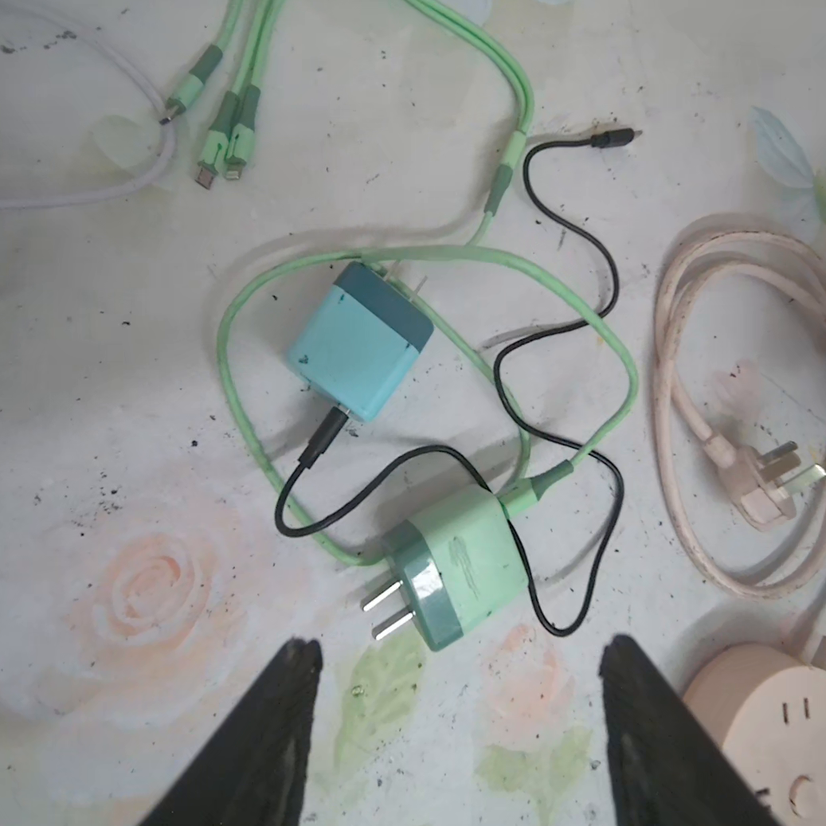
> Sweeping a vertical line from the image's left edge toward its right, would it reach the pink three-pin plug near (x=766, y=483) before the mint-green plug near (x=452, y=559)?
no
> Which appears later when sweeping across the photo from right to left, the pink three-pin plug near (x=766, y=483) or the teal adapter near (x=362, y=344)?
the teal adapter
